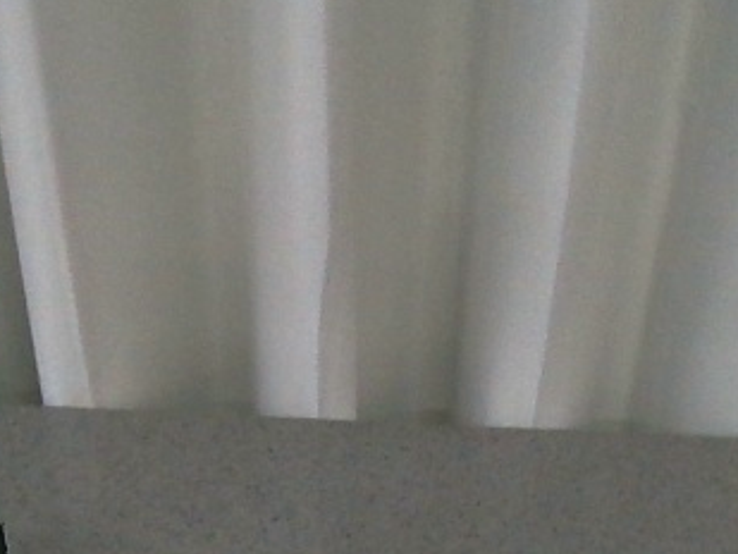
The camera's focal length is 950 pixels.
Measure how far the spot at [660, 46] and the spot at [431, 204] are from each other. Report lengths in meters.

0.164m

Need depth of the spot at [660, 46] from the camera. Report lengths in meters.

0.562m

please estimate depth for the spot at [278, 356]
Report lengths in meters.

0.645m

Tell me the distance between the spot at [216, 521] and the spot at [163, 65]. Report lengths in meters.

0.275m

